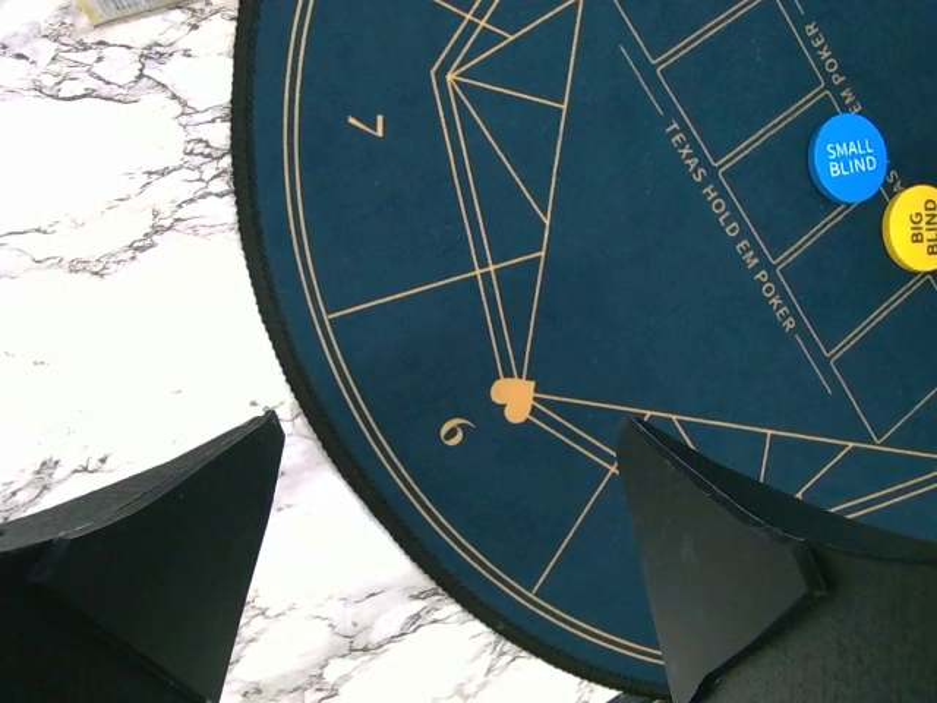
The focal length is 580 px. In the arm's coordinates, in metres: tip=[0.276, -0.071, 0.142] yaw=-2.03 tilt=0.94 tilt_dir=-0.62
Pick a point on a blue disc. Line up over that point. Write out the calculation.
Blue disc: at (846, 147)
Going straight down, the gripper lands at: (401, 409)
Offset right in the image ~ 0.248 m
Offset up in the image ~ 0.145 m
Image right, in the arm's axes = (cos(yaw), sin(yaw)) = (cos(-2.03), sin(-2.03)) = (-0.443, -0.896)
Image up, in the arm's axes = (-sin(yaw), cos(yaw)) = (0.896, -0.443)
Move = offset right * image right + offset up * image up = 0.248 * (-0.443, -0.896) + 0.145 * (0.896, -0.443) = (0.020, -0.286) m
New position = tip + move = (0.276, -0.071) + (0.020, -0.286) = (0.296, -0.357) m
Length of the move = sqrt(0.020**2 + (-0.286)**2) = 0.287 m
Lined up before the move (within 0.02 m)? 0.287 >= 0.02, so no
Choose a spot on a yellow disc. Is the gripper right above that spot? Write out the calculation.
Yellow disc: at (909, 226)
Going straight down, the gripper lands at: (401, 409)
Offset right in the image ~ 0.292 m
Offset up in the image ~ 0.103 m
Image right, in the arm's axes = (cos(yaw), sin(yaw)) = (cos(-2.03), sin(-2.03)) = (-0.443, -0.896)
Image up, in the arm's axes = (-sin(yaw), cos(yaw)) = (0.896, -0.443)
Move = offset right * image right + offset up * image up = 0.292 * (-0.443, -0.896) + 0.103 * (0.896, -0.443) = (-0.037, -0.307) m
New position = tip + move = (0.276, -0.071) + (-0.037, -0.307) = (0.239, -0.378) m
Length of the move = sqrt((-0.037)**2 + (-0.307)**2) = 0.309 m
Lined up (within 0.02 m)? 0.309 >= 0.02, so no
